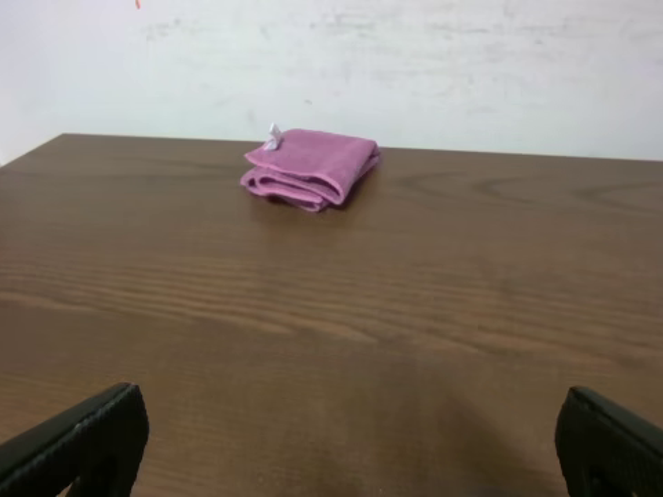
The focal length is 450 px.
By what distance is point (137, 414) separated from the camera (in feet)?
0.31

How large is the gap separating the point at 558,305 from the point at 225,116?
52.7cm

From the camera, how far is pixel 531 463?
9.52 inches

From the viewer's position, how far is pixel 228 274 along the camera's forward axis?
393 mm

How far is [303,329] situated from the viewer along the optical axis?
33.5 cm

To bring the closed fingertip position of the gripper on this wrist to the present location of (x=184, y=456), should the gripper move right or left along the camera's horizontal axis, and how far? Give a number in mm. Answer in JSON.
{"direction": "left", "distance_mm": 86}

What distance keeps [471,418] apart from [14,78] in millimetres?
823

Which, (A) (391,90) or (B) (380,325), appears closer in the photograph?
(B) (380,325)

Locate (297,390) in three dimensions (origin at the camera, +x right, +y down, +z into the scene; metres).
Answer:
(-0.022, 0.091, 0.291)

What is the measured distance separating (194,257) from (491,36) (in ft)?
1.42

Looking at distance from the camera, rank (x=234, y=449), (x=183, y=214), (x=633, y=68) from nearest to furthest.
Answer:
(x=234, y=449) < (x=183, y=214) < (x=633, y=68)

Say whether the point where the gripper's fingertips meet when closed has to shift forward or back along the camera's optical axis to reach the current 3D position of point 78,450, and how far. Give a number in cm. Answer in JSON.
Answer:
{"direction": "back", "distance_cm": 2.1}

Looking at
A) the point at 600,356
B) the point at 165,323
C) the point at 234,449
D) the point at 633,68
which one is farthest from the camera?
the point at 633,68

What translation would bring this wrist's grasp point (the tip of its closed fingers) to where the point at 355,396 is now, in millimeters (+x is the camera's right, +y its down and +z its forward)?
(13, 60, 188)

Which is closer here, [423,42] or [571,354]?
[571,354]

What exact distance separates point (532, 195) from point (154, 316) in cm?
40.1

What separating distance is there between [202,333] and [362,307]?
0.401ft

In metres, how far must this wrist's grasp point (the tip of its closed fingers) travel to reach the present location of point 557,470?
0.21

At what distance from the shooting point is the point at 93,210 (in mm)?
497

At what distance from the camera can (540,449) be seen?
0.25m

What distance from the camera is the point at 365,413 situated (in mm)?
274

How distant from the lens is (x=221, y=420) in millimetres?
274

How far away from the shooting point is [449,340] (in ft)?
1.04

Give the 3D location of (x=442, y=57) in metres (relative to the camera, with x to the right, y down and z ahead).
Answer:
(0.141, -0.242, 0.560)

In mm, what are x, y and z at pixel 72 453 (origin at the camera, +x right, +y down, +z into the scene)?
(-42, 33, 73)

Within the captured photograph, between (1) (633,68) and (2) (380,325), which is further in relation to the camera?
(1) (633,68)
